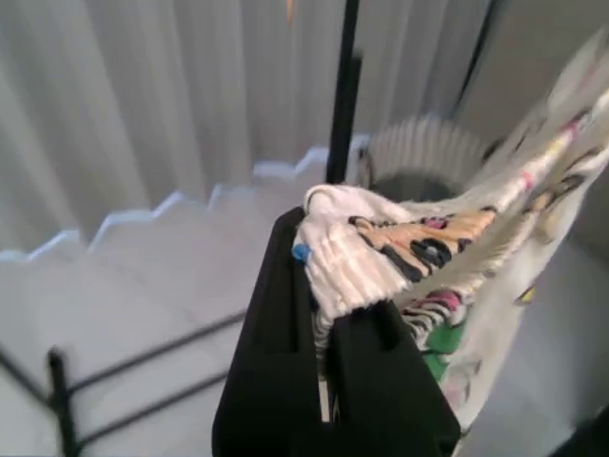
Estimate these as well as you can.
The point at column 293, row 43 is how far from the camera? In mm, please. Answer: roughly 1323mm
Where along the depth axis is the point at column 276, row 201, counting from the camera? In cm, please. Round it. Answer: roughly 155cm
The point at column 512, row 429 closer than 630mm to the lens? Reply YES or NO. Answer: NO
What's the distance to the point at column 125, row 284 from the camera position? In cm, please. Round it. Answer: roughly 125cm
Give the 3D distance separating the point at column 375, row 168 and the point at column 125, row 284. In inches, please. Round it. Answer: roughly 32in
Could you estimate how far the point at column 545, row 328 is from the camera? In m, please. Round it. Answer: roughly 1.23m
